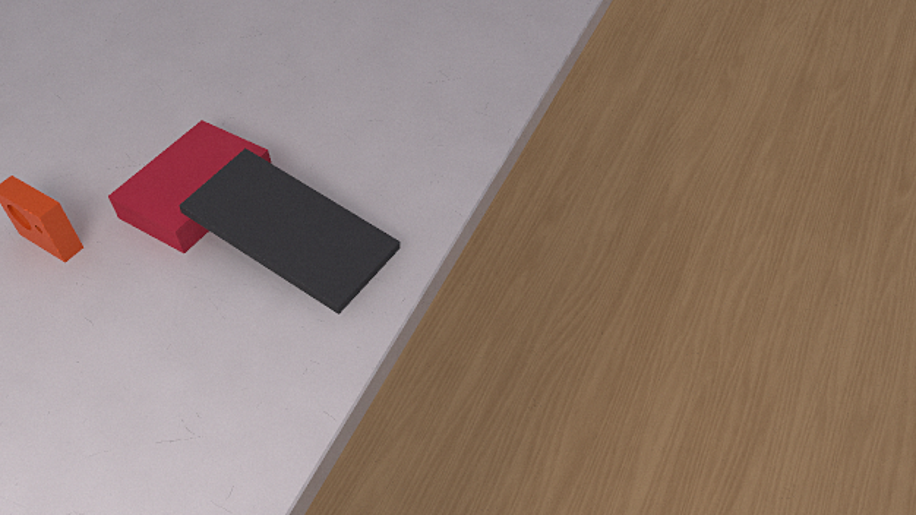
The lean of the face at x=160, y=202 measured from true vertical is 90°.
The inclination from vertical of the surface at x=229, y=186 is 80°.
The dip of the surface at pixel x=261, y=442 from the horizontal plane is 0°.
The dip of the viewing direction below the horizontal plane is 47°.
